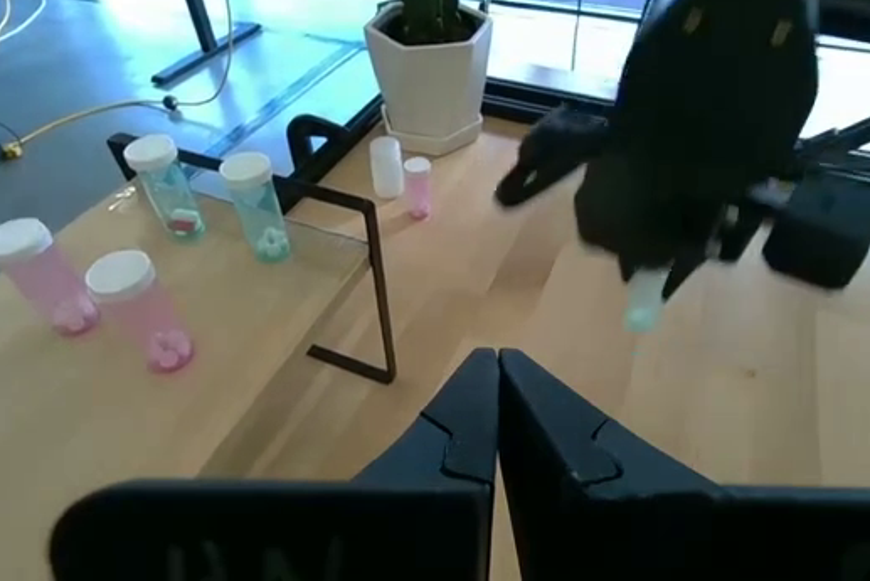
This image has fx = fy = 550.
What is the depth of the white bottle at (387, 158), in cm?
60.5
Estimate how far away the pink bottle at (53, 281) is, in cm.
26.5
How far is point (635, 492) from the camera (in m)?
0.056
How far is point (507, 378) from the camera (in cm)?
8.9
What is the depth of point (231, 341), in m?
0.290
